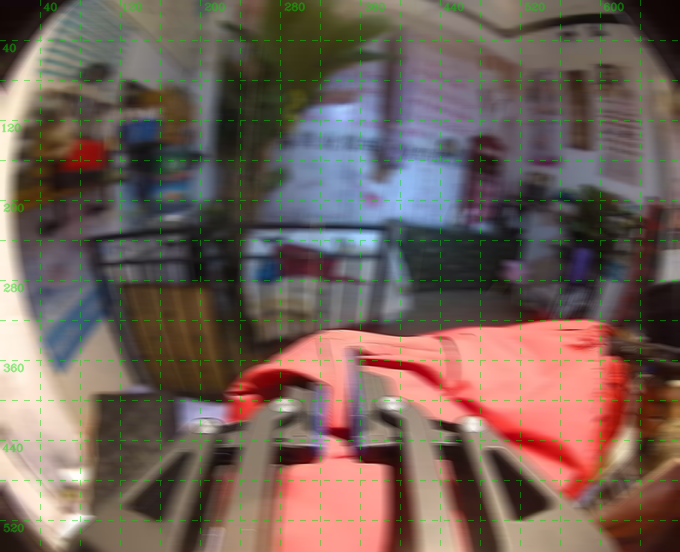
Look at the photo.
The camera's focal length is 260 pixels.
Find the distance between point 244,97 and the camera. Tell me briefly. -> Point 244,97 sits about 1.76 m away.
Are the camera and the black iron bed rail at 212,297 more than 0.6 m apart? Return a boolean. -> True
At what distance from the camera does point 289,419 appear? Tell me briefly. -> The depth is 0.07 m.
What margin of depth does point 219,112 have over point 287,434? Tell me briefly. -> Just about 1.73 m.
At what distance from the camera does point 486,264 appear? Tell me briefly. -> It's roughly 2.77 m from the lens.
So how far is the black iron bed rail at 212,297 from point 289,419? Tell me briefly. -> It comes to 1.05 m.
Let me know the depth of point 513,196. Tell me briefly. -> Depth: 2.51 m.
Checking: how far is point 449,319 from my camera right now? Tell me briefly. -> Point 449,319 sits about 2.18 m away.
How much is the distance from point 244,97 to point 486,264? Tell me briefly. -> The distance is about 3.13 m.
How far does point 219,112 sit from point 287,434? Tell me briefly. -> Somewhere around 2.60 m.
